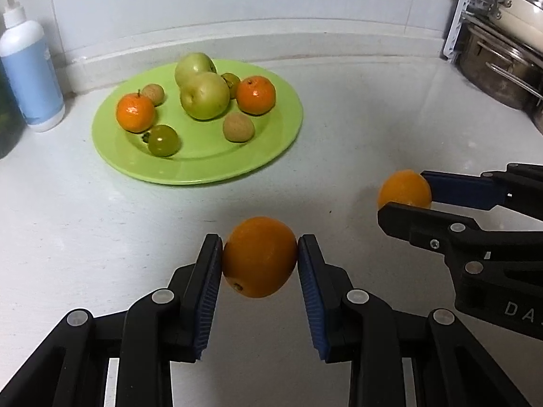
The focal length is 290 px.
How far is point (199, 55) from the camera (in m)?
0.306
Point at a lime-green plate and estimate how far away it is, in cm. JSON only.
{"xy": [206, 157], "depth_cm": 25.5}
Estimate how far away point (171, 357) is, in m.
0.065
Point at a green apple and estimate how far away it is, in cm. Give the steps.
Pixel: (203, 97)
Endpoints: (183, 107), (227, 85)
Apparent size = sqrt((227 - 183)^2 + (107 - 85)^2) = 49 px
Physical size ≈ 4.9 cm
Depth = focal length * physical size / apparent size = 290 * 4.9 / 49 = 29.0 cm
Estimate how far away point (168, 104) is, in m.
0.316
